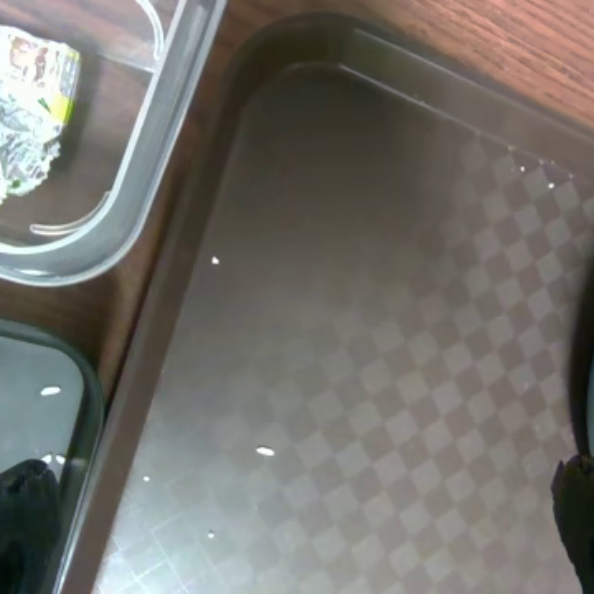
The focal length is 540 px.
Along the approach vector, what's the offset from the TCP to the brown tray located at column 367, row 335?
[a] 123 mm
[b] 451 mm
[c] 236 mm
[a]
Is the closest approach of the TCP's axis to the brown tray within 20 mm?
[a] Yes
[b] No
[b]
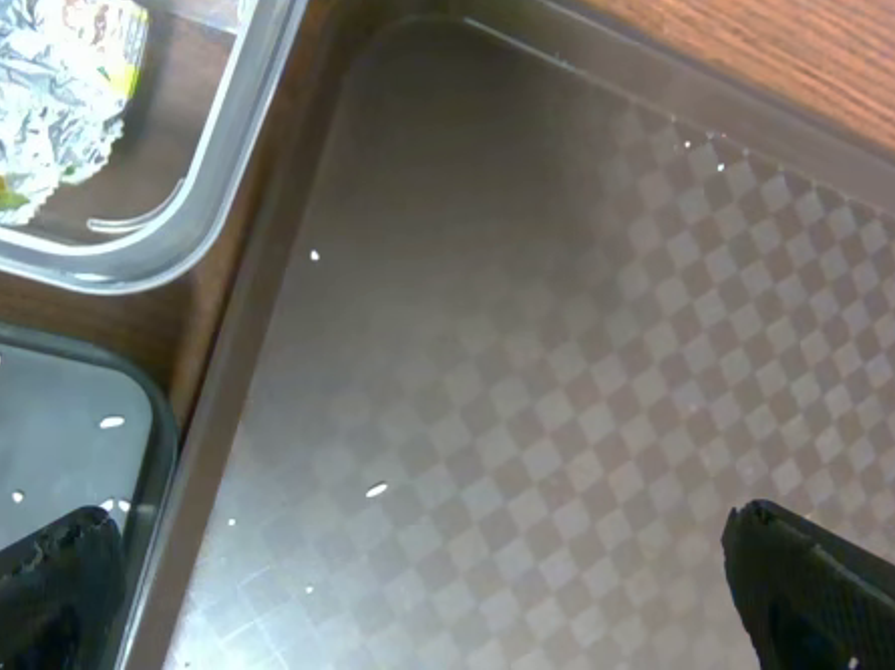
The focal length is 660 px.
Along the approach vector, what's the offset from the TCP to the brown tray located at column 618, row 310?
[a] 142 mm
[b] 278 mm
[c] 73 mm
[a]
